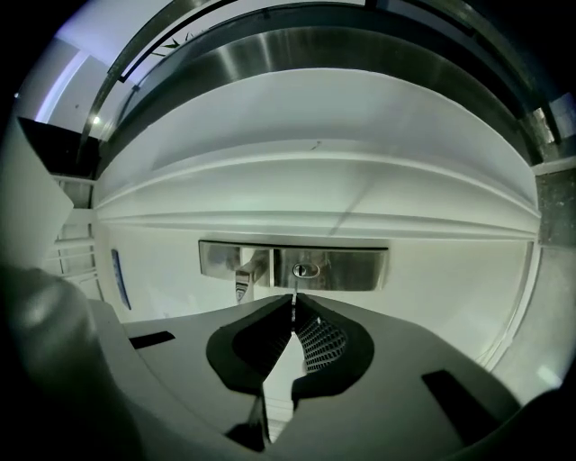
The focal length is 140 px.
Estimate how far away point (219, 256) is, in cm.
22.5
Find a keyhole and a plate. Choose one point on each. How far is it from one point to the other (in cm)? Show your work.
Keyhole: pixel (304, 269), depth ≈ 19.7 cm
Plate: pixel (346, 268), depth ≈ 18.5 cm
Gap in the image plane ≈ 6.1 cm
Depth gap = 19.7 - 18.5 = 1.2 cm
Straight-line distance = √(gap in the image plane² + depth gap²) = √(6.1² + 1.2²) = 6.2 cm
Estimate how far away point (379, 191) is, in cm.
14.0
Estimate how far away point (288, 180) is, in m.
0.156
